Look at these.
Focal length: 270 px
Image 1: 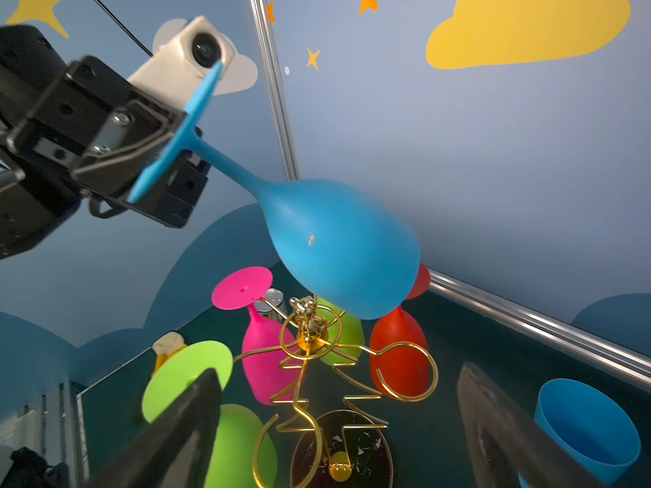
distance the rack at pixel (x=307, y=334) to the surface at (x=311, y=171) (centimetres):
64.5
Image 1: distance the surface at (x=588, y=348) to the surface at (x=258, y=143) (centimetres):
87.5
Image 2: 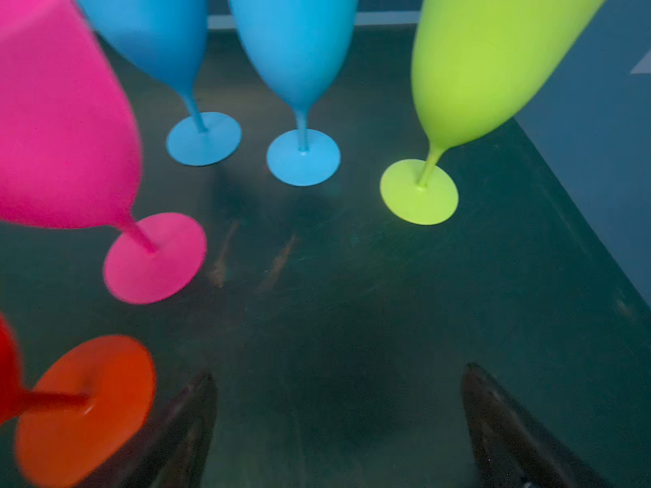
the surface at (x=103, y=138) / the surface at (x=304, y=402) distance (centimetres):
17.2
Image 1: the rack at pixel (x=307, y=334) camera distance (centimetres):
29.3
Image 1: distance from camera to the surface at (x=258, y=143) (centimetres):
83.1
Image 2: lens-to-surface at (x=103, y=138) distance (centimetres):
11.6
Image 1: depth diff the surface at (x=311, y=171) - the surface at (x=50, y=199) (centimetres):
63.3
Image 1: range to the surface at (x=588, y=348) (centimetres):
46.4
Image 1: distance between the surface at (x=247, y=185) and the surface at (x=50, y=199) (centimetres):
18.4
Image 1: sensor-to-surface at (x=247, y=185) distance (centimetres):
16.7
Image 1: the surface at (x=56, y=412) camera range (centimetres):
63.4
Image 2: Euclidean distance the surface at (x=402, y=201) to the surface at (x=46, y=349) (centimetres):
28.6
